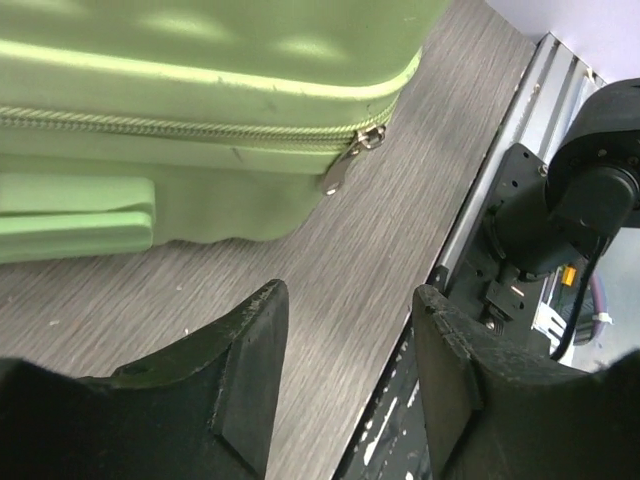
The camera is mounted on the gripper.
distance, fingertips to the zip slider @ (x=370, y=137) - 0.05 m
